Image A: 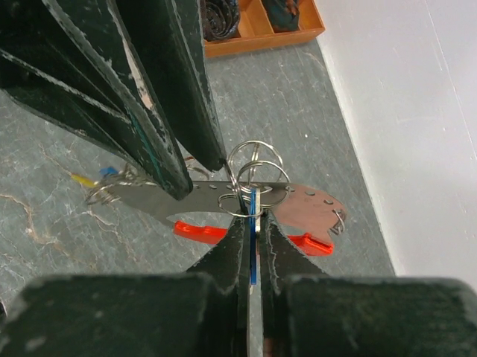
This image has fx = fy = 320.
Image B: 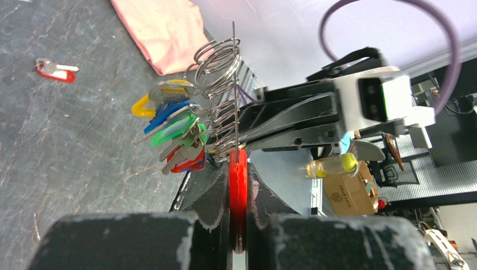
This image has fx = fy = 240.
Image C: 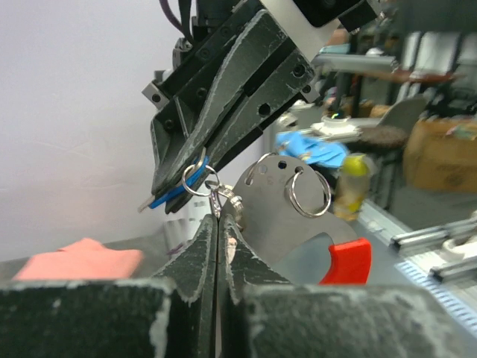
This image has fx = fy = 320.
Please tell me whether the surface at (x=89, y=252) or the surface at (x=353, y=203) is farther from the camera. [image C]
the surface at (x=353, y=203)
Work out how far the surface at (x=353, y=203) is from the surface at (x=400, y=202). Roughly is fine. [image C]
roughly 1.95 m
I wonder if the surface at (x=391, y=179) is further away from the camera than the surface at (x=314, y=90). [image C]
yep
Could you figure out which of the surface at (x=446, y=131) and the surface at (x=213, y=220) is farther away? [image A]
the surface at (x=446, y=131)
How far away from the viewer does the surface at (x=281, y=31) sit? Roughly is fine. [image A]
roughly 0.63 m
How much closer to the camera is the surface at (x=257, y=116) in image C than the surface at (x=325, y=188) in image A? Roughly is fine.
0.49 m
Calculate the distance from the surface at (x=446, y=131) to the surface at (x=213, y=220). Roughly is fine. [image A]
roughly 0.50 m
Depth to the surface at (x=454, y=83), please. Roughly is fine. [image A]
roughly 0.59 m
